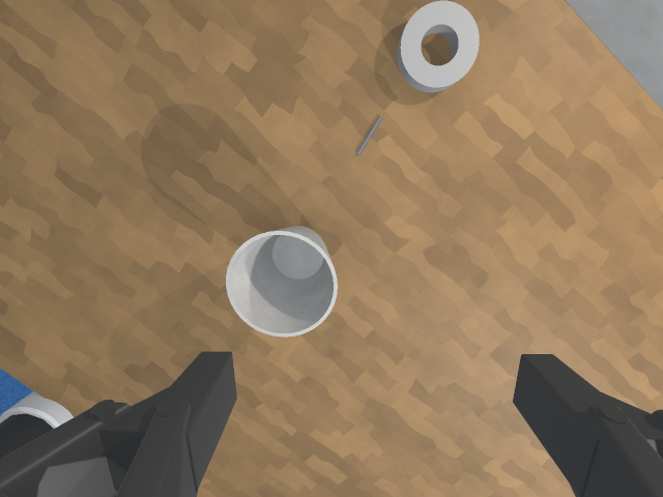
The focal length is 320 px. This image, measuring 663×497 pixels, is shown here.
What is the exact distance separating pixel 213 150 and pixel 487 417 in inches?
16.97

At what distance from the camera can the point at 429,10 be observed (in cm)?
27.2

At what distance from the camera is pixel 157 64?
0.307m

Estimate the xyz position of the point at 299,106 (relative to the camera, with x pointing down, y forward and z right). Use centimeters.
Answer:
(-13.7, 31.1, -3.0)

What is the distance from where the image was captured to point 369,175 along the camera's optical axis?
32.4 centimetres

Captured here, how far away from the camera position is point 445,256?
0.341 m

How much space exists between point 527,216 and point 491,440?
0.273 m

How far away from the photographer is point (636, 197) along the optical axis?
32.0 centimetres

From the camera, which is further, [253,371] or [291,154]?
[253,371]

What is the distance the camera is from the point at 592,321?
353 millimetres

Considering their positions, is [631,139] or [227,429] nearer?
[631,139]

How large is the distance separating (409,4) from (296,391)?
416 mm

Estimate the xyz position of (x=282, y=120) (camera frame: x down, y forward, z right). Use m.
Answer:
(-0.124, 0.315, -0.048)

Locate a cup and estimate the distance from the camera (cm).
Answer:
(283, 282), 33.5 cm

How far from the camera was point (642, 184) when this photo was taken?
317 mm

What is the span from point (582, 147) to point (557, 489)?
41.3cm

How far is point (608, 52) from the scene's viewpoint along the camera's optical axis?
11.48 inches
